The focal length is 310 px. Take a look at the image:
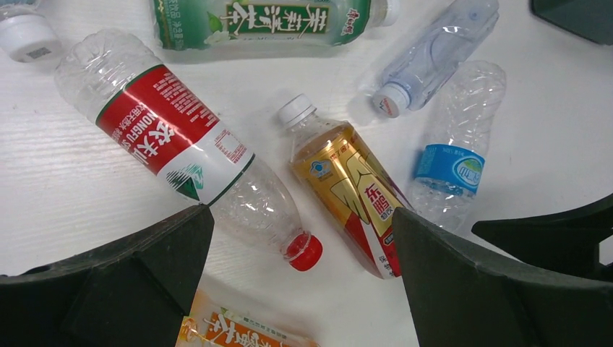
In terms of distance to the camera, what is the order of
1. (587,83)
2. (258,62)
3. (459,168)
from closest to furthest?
(258,62)
(459,168)
(587,83)

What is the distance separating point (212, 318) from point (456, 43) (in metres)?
0.341

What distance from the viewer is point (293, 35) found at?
0.842 ft

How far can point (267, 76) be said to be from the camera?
0.961 feet

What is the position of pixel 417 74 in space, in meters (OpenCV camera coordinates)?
(0.103, -0.099, 0.300)

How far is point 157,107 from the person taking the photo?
0.199 metres

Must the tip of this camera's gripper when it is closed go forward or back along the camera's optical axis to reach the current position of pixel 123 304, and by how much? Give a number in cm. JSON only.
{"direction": "back", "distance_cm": 6.9}

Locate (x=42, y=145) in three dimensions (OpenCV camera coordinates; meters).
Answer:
(-0.195, -0.023, 0.225)

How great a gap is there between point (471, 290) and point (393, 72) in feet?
0.910

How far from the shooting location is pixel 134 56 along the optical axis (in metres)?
0.199

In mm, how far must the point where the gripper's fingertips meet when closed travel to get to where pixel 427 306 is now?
68

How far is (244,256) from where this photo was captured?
28.7 centimetres

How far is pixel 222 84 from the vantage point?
277 millimetres

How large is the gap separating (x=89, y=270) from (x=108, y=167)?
203 millimetres

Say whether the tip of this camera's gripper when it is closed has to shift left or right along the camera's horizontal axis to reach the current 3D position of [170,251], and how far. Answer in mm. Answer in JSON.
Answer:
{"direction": "left", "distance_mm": 43}

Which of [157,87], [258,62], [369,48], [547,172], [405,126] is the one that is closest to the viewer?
[157,87]

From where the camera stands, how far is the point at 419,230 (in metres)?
0.114

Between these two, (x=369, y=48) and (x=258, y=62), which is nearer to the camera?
(x=258, y=62)

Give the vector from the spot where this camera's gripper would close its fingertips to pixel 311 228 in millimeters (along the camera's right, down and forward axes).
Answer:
(6, 34, 165)

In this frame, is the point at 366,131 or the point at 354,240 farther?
the point at 366,131

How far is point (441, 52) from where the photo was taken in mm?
316

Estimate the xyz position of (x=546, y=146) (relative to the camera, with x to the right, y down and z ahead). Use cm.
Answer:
(35.7, -4.6, 47.0)

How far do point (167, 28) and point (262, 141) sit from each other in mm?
118

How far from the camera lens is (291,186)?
1.000 ft

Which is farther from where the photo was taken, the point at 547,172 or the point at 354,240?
the point at 547,172

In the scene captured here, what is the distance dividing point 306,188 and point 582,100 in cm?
52.0

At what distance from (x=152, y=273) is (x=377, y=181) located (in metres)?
0.203
